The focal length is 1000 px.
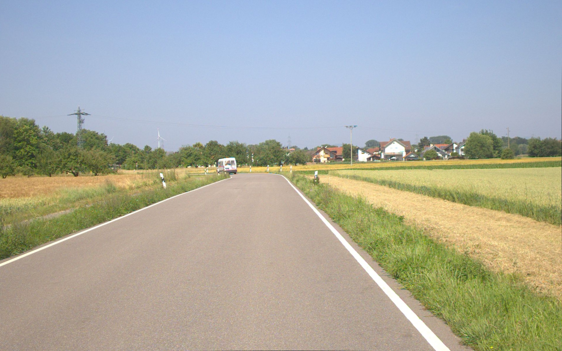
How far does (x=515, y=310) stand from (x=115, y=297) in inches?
177

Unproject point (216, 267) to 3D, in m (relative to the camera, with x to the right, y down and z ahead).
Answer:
(-0.87, 1.31, 13.83)

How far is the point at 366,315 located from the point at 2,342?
135 inches

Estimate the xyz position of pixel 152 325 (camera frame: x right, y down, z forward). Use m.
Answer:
(-1.14, 1.38, 9.03)

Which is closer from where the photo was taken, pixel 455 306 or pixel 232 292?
pixel 455 306

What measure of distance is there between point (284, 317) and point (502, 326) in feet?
7.50

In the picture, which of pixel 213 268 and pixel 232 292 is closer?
pixel 232 292

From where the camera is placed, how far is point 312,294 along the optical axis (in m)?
11.4

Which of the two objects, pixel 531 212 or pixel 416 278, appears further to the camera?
pixel 531 212

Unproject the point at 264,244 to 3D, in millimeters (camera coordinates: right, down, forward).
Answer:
(-257, 1261, 17516)

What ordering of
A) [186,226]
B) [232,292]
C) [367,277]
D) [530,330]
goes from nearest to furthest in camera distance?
[530,330], [232,292], [367,277], [186,226]

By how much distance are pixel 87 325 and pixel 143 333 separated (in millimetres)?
776

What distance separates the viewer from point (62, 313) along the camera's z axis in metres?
9.90

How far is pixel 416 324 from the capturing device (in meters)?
9.16

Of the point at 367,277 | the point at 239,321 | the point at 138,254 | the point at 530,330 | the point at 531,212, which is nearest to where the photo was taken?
the point at 530,330

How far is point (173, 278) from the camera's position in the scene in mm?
12615

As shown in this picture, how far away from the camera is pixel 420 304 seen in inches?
413

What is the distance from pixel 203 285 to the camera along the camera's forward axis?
11866 mm

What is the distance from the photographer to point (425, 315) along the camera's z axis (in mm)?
9817

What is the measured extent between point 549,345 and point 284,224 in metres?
16.0

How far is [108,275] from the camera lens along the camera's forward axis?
1318cm

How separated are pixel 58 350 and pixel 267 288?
4.00 meters

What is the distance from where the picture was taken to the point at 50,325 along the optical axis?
9365 mm
